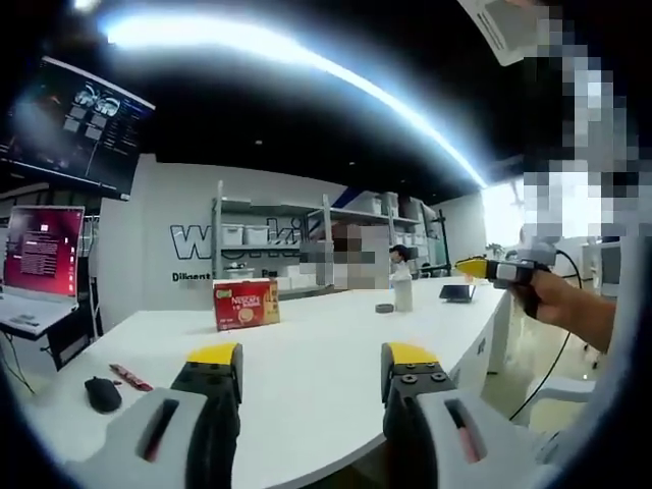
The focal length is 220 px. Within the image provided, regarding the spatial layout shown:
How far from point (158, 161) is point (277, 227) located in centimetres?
221.1

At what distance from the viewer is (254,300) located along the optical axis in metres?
0.744

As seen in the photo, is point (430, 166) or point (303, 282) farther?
point (430, 166)

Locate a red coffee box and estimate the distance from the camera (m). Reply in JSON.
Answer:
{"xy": [246, 304], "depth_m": 0.725}

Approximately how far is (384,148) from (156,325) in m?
3.633

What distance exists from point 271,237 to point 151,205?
1.900 meters

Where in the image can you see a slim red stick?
[130, 377]

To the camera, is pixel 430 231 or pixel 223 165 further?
pixel 223 165

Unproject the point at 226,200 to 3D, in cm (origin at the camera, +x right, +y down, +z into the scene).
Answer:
(-108.2, -55.5, 232.0)

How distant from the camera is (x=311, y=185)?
12.625 ft

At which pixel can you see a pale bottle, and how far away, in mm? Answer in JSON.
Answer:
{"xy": [403, 294], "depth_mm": 802}

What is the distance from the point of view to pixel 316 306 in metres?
1.153

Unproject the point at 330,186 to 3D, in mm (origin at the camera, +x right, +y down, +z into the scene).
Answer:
(227, -1191, 4115)

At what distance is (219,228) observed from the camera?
2.192 m

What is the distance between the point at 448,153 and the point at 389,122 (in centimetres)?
165.2

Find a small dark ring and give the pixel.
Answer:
(383, 307)

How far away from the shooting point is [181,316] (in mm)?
893

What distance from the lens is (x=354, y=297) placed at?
1.324 meters

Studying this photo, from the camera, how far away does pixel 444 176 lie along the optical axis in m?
4.199

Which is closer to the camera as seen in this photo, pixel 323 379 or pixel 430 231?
pixel 323 379

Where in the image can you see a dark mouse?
(102, 394)

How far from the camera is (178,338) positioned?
0.544m
